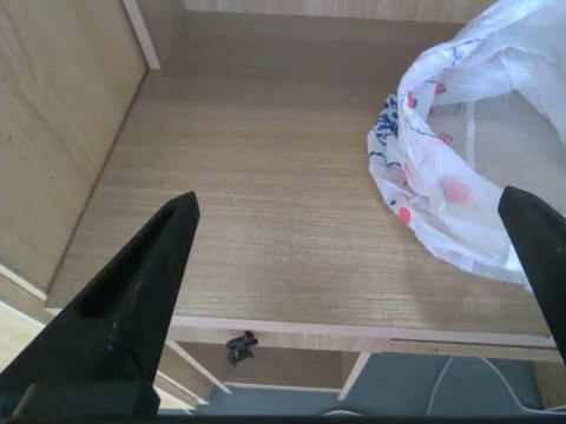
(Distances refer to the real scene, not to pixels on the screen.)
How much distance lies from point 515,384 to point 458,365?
0.13 meters

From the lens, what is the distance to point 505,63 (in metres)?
0.43

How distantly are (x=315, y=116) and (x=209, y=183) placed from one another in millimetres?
144

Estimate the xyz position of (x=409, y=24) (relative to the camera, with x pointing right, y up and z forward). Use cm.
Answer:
(18.0, 26.5, 54.1)

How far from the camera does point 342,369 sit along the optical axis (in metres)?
0.78

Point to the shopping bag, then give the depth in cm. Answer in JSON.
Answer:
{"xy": [524, 140], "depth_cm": 41.1}

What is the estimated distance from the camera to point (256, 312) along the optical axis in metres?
0.32

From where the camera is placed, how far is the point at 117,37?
1.393 feet

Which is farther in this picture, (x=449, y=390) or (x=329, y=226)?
(x=449, y=390)

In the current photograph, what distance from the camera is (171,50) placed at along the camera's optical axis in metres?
0.52

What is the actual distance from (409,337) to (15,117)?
13.64 inches

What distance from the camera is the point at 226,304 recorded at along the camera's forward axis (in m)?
0.33

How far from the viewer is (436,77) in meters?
0.41

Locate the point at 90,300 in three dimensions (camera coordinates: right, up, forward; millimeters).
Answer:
(-40, -19, 85)

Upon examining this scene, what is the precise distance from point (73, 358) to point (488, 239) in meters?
0.29

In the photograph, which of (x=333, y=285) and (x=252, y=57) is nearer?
(x=333, y=285)

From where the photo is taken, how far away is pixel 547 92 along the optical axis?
16.07 inches

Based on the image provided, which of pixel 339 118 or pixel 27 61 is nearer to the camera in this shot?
pixel 27 61
